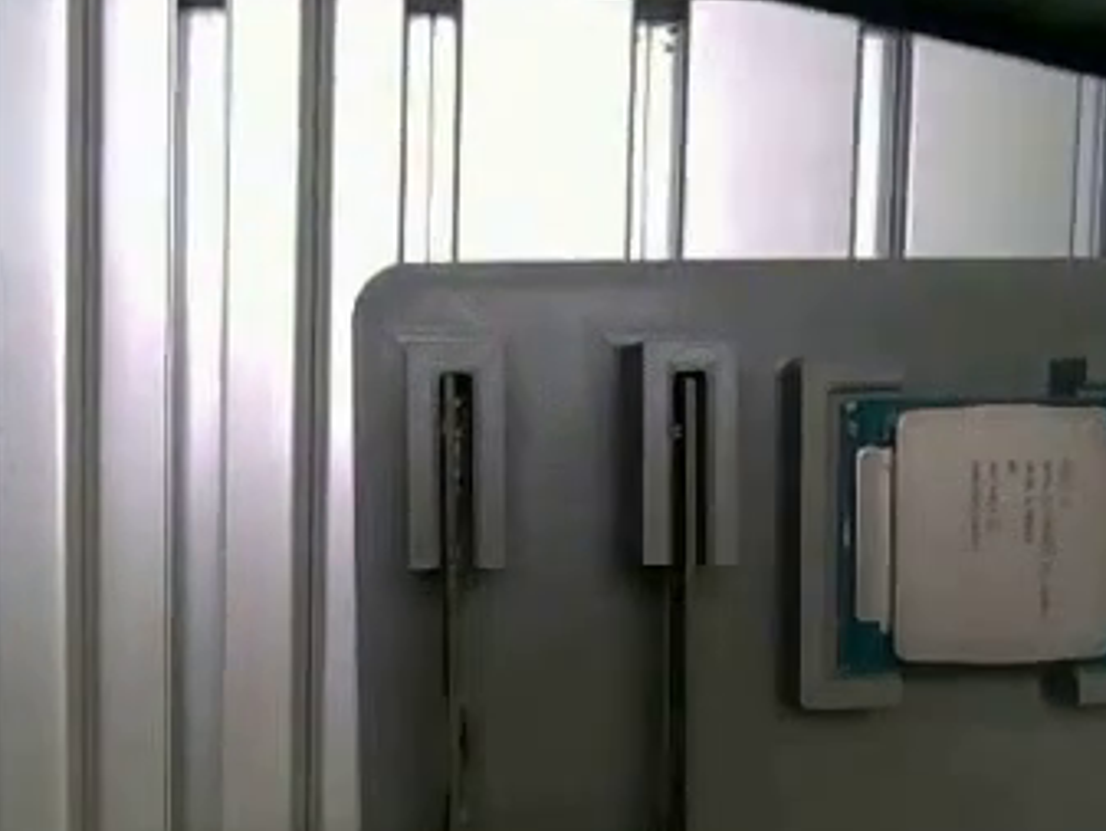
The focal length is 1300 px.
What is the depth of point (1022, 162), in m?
0.23
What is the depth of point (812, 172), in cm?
22.4
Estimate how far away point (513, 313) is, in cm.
21.9
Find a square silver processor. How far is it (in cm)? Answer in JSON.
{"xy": [1005, 487], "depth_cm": 20.8}
